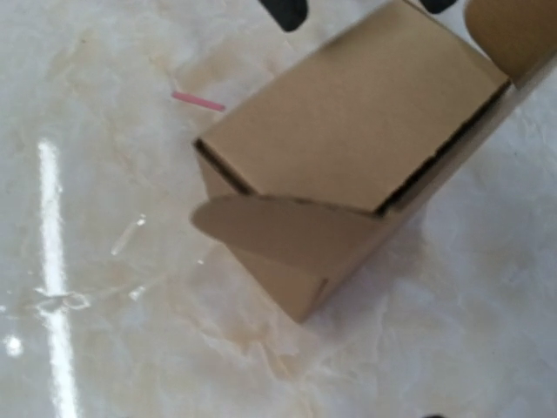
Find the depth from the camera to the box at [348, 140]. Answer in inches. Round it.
6
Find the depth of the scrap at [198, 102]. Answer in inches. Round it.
11
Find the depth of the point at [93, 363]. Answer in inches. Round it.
8
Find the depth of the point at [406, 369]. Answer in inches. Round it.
9
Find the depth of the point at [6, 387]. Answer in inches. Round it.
8
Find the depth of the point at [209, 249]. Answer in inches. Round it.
9
